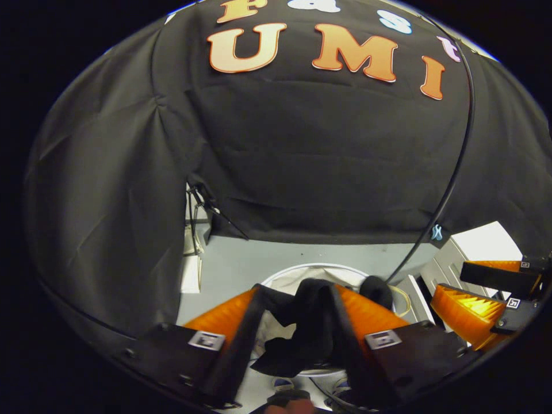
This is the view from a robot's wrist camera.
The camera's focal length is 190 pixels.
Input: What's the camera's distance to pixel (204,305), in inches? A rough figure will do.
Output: 28 inches
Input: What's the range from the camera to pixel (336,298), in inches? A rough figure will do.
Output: 4 inches
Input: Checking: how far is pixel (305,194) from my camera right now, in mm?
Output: 828 millimeters
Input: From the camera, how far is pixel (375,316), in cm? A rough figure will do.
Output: 8 centimeters
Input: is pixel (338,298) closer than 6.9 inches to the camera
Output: Yes
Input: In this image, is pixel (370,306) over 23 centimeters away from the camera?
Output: No
